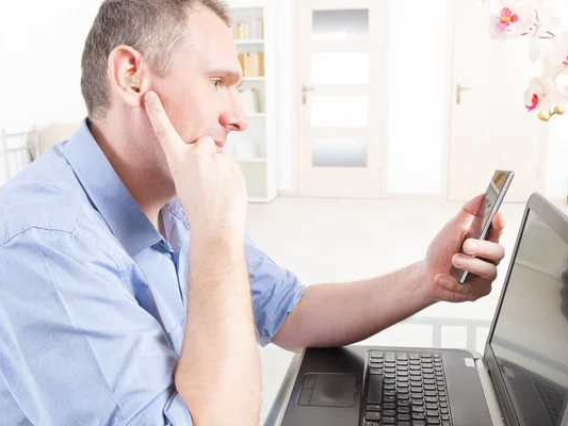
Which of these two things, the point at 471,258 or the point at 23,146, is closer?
the point at 471,258

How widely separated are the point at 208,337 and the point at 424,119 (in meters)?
5.89

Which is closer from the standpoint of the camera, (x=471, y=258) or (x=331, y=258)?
(x=471, y=258)

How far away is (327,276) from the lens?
384 centimetres

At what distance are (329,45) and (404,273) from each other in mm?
5512

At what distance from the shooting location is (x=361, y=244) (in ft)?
15.2

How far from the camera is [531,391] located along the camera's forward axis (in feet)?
2.48

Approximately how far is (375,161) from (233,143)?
1461mm

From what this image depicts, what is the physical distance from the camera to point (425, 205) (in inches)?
244

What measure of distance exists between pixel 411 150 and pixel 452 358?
556 cm

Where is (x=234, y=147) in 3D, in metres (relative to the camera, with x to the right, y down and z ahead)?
(-0.49, -0.66, 6.42)

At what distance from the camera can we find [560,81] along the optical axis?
101 centimetres

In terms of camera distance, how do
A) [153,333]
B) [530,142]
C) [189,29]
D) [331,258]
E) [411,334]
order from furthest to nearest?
[530,142] → [331,258] → [411,334] → [189,29] → [153,333]

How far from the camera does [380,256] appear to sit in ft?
14.1

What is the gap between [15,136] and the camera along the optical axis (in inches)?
166

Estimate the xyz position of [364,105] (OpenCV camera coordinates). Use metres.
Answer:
(0.82, -1.09, 6.48)

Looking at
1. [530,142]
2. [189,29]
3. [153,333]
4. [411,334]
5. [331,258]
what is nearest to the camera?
[153,333]

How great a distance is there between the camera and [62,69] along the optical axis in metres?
4.78

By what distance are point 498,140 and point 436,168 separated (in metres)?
0.65

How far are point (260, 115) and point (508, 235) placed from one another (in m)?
2.64

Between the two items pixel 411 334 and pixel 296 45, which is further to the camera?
pixel 296 45

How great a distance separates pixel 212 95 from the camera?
100 cm

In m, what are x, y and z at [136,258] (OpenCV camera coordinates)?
(-0.23, 0.07, 1.00)
